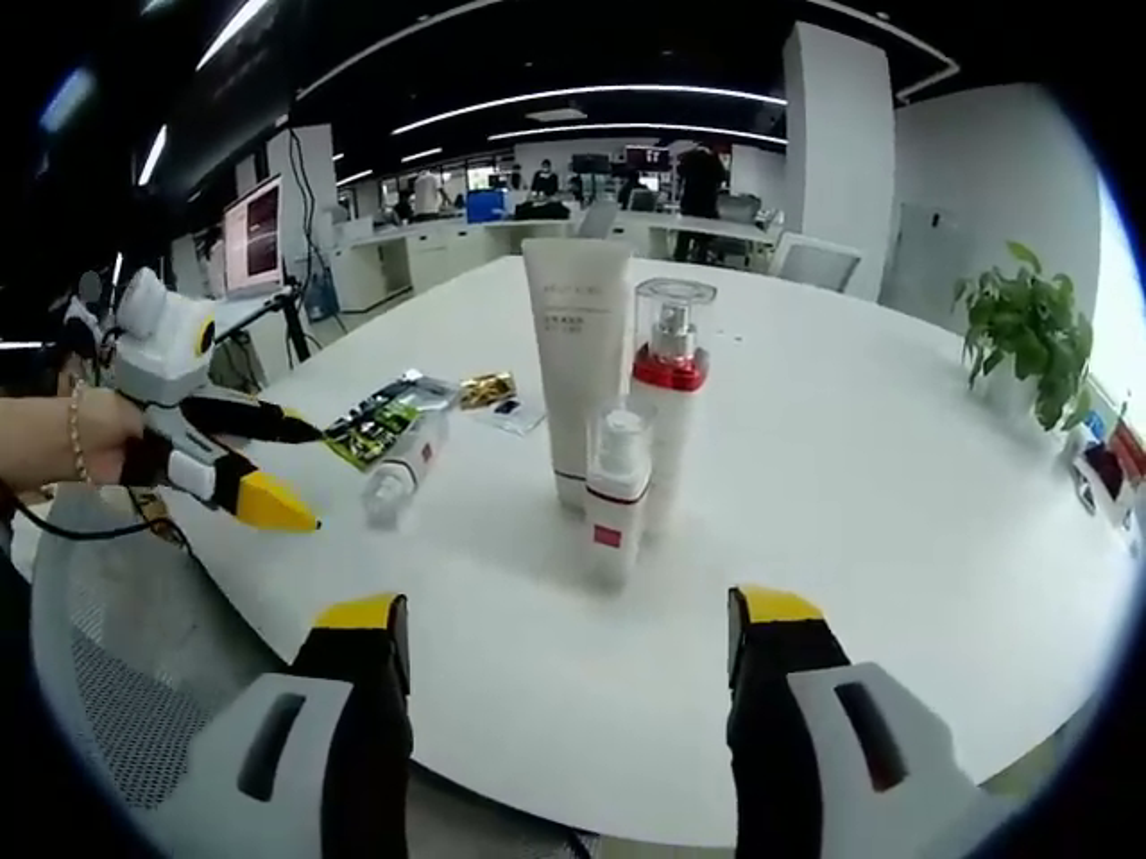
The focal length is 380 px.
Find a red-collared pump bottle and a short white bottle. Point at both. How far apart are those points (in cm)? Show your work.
Red-collared pump bottle: pixel (670, 362), depth: about 18.7 cm
Short white bottle: pixel (618, 475), depth: about 17.4 cm
Gap in the image plane: about 6.3 cm
Depth gap = 18.7 - 17.4 = 1.3 cm
Total distance = sqrt(gap in the image plane^2 + depth gap^2) = sqrt(6.3^2 + 1.3^2) = 6.4 cm
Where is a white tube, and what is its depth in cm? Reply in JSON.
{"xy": [579, 290], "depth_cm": 19.2}
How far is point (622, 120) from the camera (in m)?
4.361
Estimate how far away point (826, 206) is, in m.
1.835
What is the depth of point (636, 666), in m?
0.182
